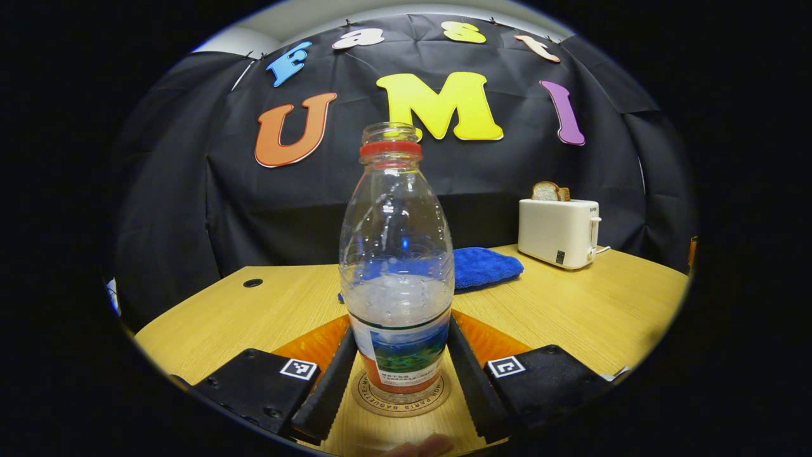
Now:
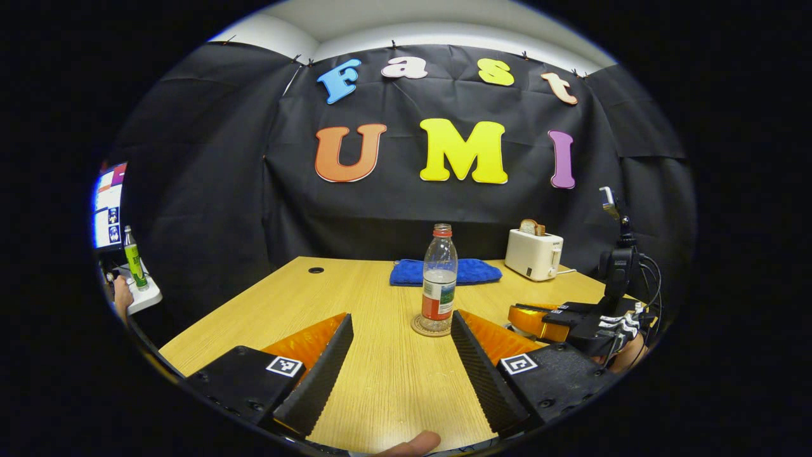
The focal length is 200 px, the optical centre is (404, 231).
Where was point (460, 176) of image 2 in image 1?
[438, 135]
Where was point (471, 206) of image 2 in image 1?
[458, 173]
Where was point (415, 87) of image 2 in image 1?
[370, 51]
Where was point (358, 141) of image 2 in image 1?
[303, 116]
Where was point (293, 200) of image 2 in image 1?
[235, 197]
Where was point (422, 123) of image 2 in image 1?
[380, 81]
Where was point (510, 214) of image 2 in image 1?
[514, 180]
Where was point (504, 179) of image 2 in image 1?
[498, 133]
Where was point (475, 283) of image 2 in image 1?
[483, 286]
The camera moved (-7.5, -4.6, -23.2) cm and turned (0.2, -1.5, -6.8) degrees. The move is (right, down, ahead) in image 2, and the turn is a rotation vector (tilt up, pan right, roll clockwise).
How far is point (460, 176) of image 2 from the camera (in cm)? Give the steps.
Same point in image 1: (438, 135)
Lens distortion: too large to triangulate
Estimated depth ≈ 71.3 cm
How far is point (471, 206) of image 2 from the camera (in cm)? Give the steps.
Same point in image 1: (458, 173)
Lens distortion: too large to triangulate
Estimated depth ≈ 72.3 cm
